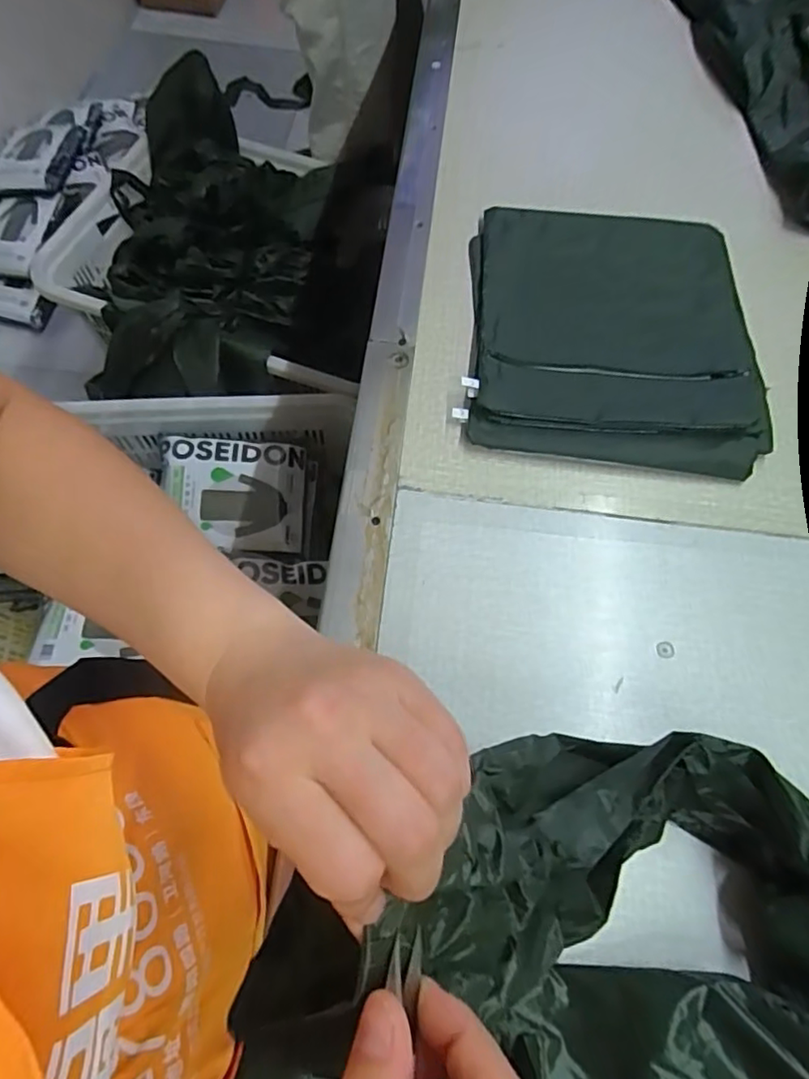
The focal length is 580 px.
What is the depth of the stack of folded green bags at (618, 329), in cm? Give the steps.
Edge pixels: (465, 389), (765, 389)
True span ≈ 31.7 cm
Span in the image = 765 - 465 = 300 px
Distance from the camera = focal length × true span / span in the image = 580 × 31.7 / 300 = 61.3 cm
